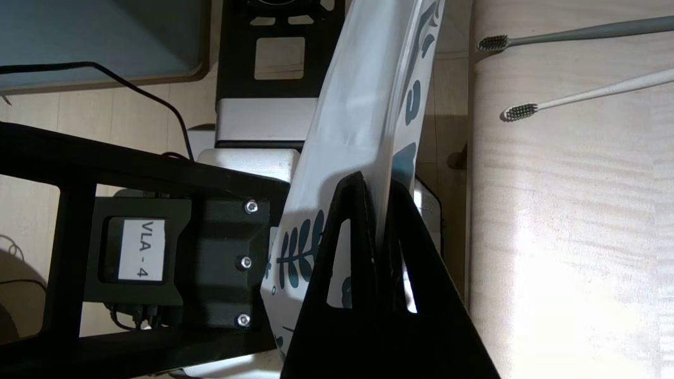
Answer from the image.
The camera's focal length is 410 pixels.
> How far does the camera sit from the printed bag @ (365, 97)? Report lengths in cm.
13.8 cm
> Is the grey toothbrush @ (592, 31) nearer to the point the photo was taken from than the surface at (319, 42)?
yes
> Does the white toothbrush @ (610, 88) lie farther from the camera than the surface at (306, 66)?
no
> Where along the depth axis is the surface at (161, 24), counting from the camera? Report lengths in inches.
44.3 in
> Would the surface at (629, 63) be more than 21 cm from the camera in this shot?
yes
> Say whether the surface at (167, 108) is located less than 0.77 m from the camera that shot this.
no
